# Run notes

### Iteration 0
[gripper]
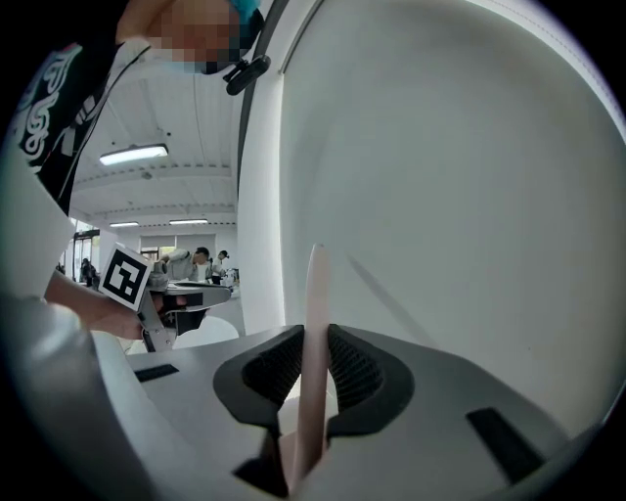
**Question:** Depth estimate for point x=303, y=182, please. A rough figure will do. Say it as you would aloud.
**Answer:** Thirty-eight centimetres.

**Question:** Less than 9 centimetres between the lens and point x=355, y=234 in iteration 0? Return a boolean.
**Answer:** False

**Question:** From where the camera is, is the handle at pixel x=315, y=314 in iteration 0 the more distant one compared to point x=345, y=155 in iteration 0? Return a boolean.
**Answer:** False


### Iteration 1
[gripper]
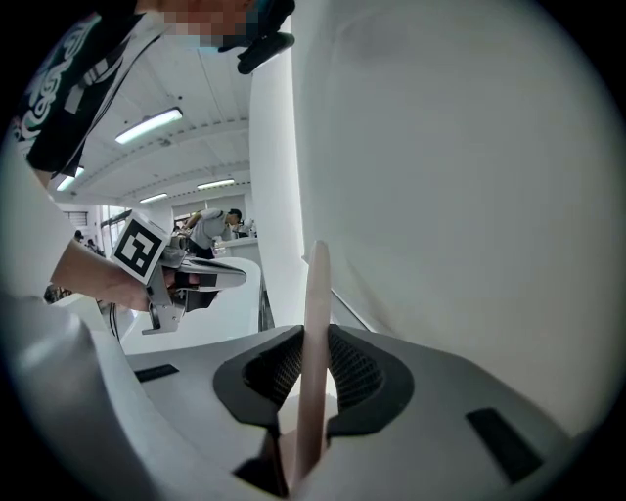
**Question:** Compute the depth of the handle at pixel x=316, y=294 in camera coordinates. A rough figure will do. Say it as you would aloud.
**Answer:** Eleven centimetres.

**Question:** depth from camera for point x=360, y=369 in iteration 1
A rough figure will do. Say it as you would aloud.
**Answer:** Six centimetres.

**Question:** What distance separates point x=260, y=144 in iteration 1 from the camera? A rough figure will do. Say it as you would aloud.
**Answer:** Forty-eight centimetres.

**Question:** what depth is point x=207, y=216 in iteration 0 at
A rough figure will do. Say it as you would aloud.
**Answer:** Four hundred eleven centimetres.

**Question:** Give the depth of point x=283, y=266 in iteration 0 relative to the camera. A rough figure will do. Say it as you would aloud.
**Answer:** Sixty centimetres.

